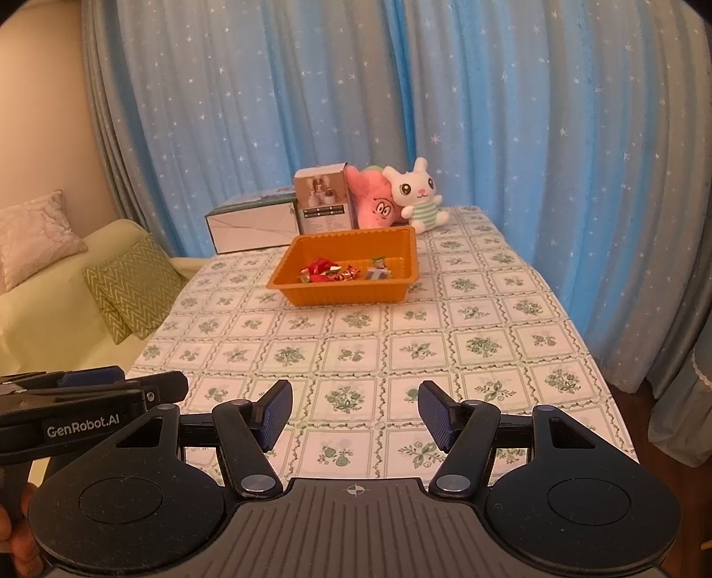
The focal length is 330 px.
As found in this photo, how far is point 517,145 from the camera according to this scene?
2.805 ft

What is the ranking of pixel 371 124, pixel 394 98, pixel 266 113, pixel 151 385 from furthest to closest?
pixel 266 113 → pixel 371 124 → pixel 394 98 → pixel 151 385

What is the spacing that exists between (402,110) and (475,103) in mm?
225

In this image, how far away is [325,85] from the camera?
0.92m

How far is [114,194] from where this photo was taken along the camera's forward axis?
4.708 feet

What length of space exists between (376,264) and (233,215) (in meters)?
0.45

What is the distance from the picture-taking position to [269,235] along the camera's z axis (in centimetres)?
89.0

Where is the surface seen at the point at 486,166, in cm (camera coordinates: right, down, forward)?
(41.8, -44.9, 93.5)

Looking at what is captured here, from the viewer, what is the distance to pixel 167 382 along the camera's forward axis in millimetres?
170

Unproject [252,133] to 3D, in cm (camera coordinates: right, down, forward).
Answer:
(-37.8, -64.4, 107.1)

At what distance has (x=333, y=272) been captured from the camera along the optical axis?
682mm

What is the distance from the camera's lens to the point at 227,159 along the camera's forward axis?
118.1cm

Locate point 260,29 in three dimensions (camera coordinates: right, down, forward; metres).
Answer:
(-0.330, -0.977, 0.829)

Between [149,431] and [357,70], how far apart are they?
43.09 inches

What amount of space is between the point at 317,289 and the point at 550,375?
0.41 meters

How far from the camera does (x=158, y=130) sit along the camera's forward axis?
1190 mm

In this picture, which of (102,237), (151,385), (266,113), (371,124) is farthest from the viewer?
(102,237)

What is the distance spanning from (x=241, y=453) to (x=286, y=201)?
33.20 inches

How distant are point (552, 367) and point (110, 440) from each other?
0.50 m

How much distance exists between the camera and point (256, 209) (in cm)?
85.0

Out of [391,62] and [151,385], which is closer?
[151,385]

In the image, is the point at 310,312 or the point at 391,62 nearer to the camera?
the point at 310,312
